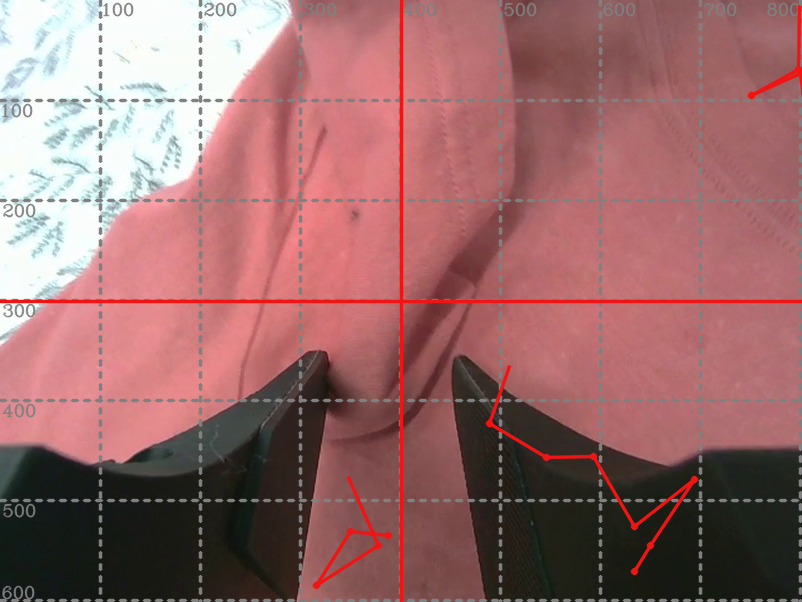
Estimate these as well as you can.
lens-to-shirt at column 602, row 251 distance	5.8 inches
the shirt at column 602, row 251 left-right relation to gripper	right
